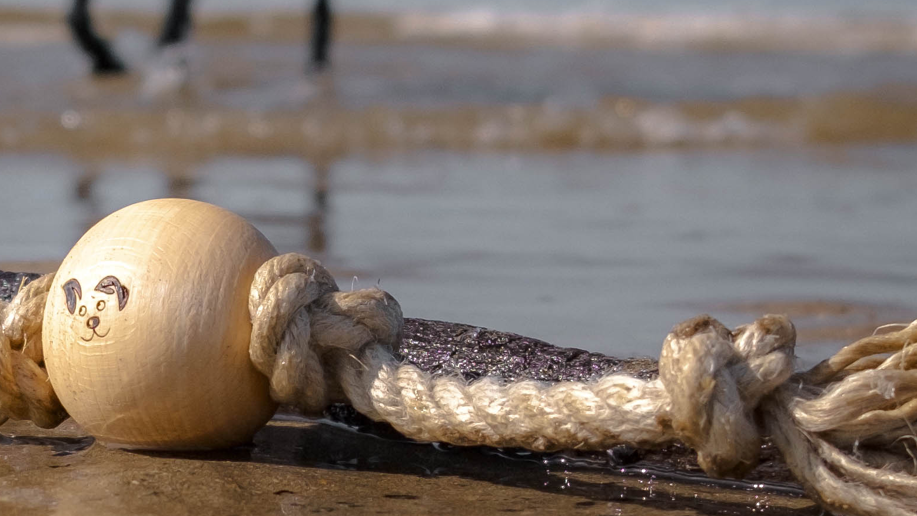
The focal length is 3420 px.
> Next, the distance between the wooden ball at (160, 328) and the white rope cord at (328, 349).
About 1.7 inches
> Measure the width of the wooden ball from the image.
About 2.5 inches
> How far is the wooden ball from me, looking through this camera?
About 33.7 inches
